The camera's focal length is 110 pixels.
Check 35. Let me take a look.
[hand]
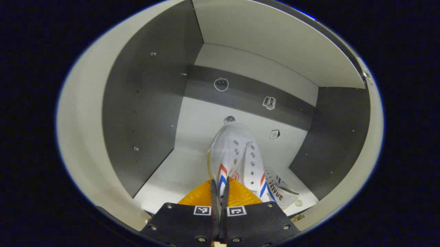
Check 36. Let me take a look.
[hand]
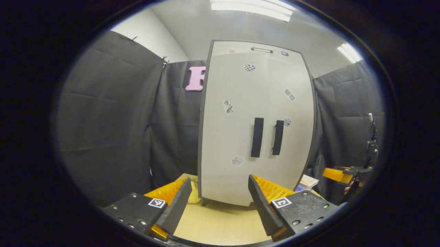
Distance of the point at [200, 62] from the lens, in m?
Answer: 1.071m
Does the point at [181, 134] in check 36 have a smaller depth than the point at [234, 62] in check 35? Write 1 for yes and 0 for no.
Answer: 0
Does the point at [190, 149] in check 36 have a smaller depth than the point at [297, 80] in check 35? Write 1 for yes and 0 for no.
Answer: 0
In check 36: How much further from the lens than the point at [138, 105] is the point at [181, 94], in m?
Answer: 0.248m
